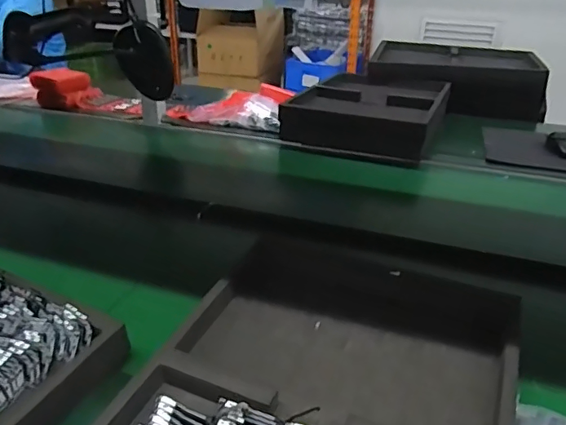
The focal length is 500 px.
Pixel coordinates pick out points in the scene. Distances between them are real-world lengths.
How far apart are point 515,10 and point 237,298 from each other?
2.460 meters

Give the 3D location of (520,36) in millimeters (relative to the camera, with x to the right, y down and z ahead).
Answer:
(1175, -871, 2458)

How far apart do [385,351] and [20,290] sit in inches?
14.91

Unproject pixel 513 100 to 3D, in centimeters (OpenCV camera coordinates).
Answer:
(57.2, -27.8, 123.8)

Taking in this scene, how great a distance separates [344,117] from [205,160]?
1.159ft

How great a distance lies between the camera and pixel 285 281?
642 mm

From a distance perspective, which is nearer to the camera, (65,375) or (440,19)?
(65,375)

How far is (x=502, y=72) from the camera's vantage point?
1208 millimetres

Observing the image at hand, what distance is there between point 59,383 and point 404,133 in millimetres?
721

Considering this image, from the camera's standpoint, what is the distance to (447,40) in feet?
8.771

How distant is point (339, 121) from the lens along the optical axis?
38.80 inches

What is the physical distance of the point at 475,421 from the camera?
1.329ft

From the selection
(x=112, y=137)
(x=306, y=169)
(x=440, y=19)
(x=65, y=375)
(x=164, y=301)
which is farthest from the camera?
(x=440, y=19)

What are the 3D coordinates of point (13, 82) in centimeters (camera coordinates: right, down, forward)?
(-73.8, -35.5, 135.5)

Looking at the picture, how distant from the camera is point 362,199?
40.81 inches

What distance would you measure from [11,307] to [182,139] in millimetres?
706

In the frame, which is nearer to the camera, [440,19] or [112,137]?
[112,137]

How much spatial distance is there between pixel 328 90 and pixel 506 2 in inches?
70.69

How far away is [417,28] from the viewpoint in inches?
106.32

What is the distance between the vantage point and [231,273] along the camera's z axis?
0.547 m

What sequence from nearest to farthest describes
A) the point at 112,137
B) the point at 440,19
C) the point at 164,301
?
the point at 164,301, the point at 112,137, the point at 440,19

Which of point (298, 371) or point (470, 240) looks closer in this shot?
point (298, 371)

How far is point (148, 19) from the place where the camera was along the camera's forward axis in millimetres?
1055
